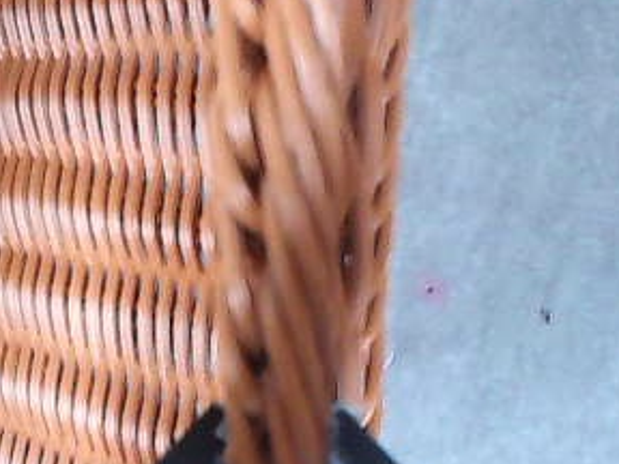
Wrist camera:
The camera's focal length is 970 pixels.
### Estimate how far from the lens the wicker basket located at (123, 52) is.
7.3 inches

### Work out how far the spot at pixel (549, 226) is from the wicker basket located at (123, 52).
7.0 inches

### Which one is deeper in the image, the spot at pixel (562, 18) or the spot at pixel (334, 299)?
the spot at pixel (562, 18)

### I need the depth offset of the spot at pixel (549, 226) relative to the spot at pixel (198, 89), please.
5.7 inches

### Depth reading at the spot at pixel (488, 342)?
12.7 inches

